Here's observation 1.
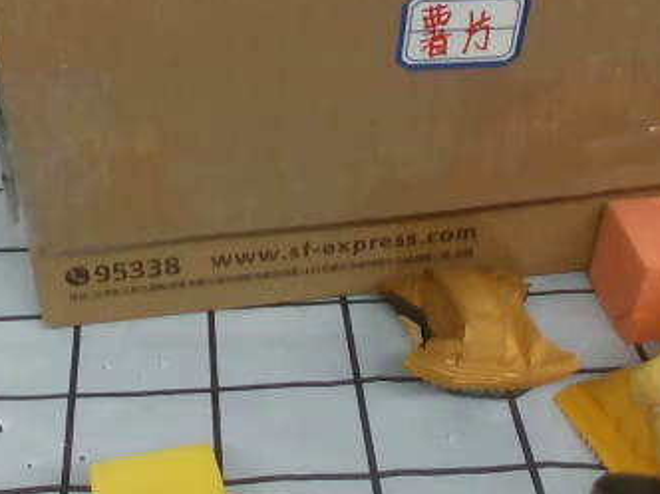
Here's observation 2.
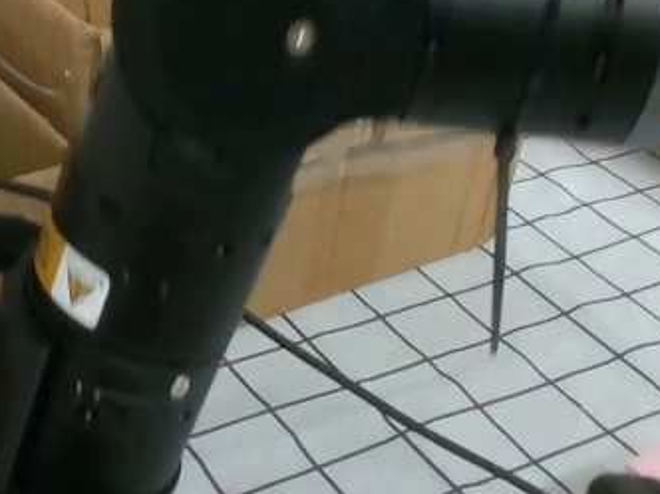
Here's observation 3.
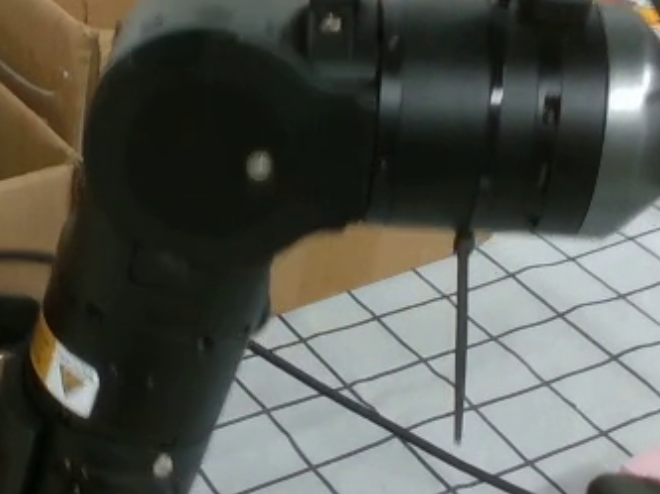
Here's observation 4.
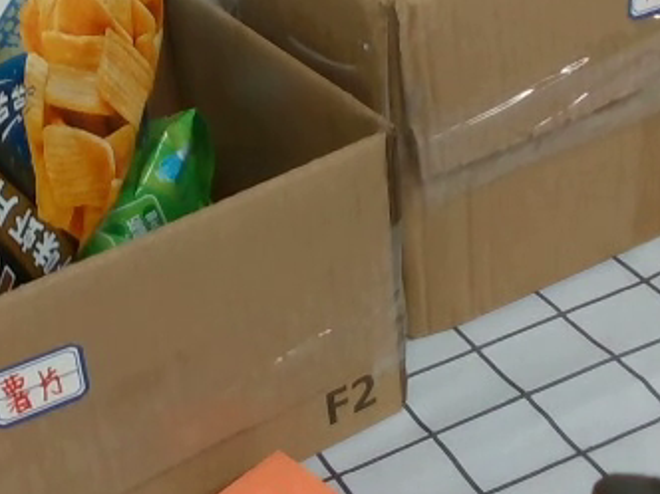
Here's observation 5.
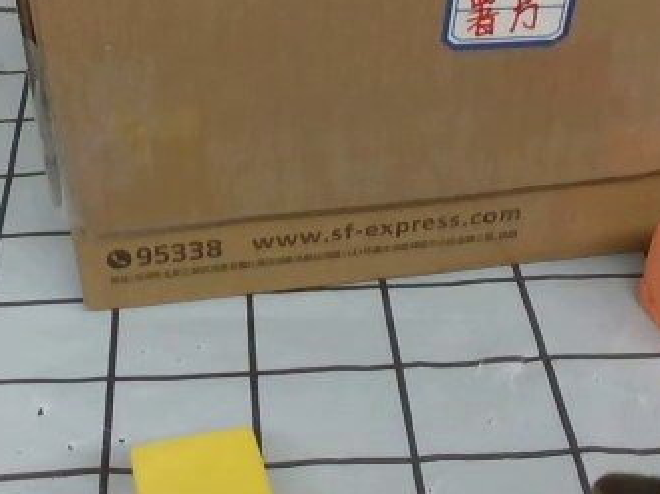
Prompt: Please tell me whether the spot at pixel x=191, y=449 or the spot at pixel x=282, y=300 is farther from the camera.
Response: the spot at pixel x=282, y=300

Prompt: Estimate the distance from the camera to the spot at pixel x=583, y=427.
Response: 15.3 inches

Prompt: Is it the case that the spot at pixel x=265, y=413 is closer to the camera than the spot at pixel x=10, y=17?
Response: yes

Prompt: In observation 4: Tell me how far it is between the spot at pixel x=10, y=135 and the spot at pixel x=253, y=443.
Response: 6.6 inches

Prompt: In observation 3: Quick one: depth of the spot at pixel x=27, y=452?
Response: 12.5 inches

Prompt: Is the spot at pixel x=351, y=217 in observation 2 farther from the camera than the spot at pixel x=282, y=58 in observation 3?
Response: yes

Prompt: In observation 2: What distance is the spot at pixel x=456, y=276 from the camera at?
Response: 27.3 inches

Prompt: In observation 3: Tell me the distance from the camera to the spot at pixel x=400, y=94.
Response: 10.4 inches

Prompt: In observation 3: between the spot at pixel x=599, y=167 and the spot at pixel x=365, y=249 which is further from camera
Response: the spot at pixel x=365, y=249

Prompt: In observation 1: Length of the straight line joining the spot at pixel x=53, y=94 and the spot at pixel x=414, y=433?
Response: 6.2 inches

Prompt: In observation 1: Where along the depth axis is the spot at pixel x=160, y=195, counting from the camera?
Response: 15.5 inches

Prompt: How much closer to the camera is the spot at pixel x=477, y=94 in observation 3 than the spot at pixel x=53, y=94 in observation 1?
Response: 3.7 inches

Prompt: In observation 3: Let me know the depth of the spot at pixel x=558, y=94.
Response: 10.5 inches

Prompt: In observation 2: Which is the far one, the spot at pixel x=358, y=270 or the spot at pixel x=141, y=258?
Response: the spot at pixel x=358, y=270

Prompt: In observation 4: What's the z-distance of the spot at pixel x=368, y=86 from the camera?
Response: 19.9 inches

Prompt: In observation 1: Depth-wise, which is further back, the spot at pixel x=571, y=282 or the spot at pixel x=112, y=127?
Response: the spot at pixel x=571, y=282

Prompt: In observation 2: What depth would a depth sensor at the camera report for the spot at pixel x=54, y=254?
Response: 11.2 inches

